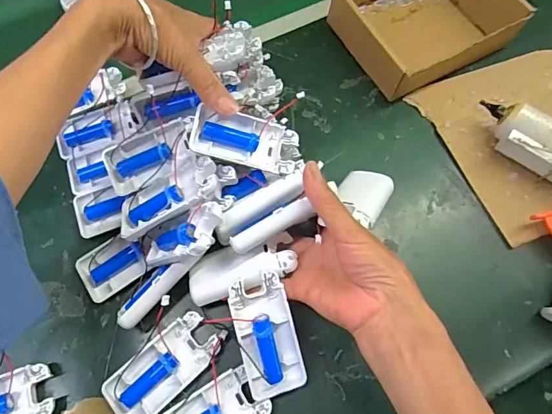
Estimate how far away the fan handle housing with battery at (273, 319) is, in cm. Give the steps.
Edge pixels: (253, 276), (283, 393)
True span ≈ 9.5 cm
Apparent span = √((283 - 253)² + (393 - 276)²) = 121 px
Focal length ≈ 420 px
Distance from the camera = focal length × true span / apparent span = 420 × 9.5 / 121 = 33.0 cm
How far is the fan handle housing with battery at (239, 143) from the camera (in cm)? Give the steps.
Edge pixels: (190, 132), (303, 162)
True span ≈ 10.2 cm
Apparent span = √((303 - 190)² + (162 - 132)²) = 117 px
Distance from the camera = focal length × true span / apparent span = 420 × 10.2 / 117 = 36.6 cm
